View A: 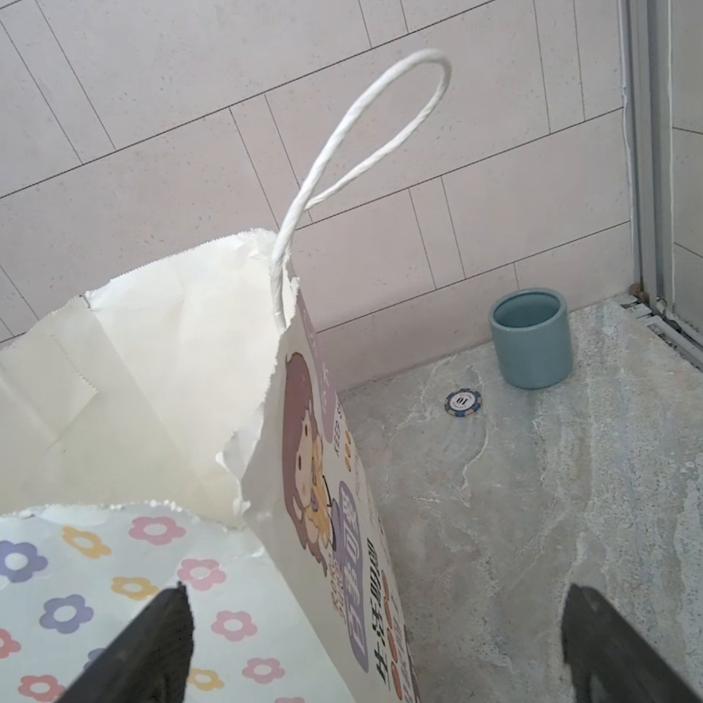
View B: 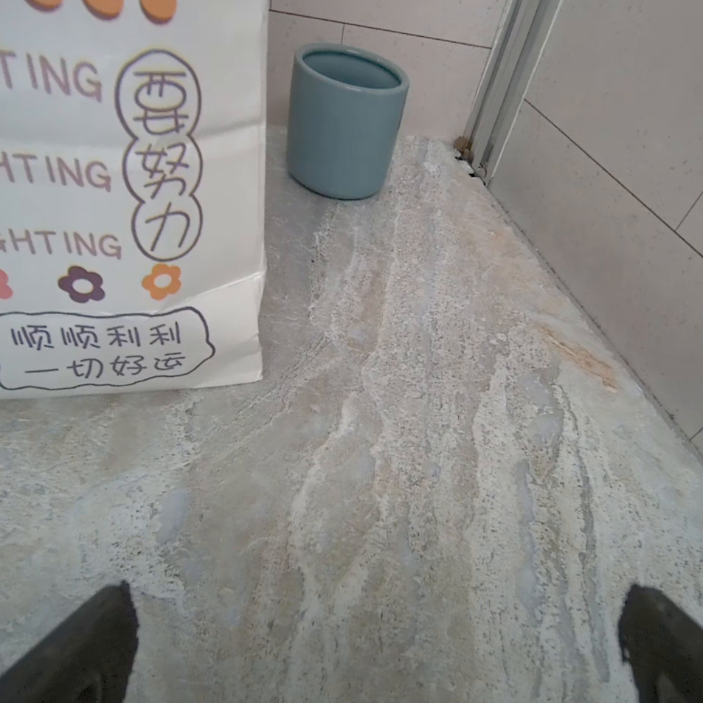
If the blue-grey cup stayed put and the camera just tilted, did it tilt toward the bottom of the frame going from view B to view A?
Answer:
no
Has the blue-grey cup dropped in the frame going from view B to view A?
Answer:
yes
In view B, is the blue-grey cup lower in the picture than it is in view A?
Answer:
no
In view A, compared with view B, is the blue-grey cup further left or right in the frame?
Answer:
right
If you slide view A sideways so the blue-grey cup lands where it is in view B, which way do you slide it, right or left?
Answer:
left
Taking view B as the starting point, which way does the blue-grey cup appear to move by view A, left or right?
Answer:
right
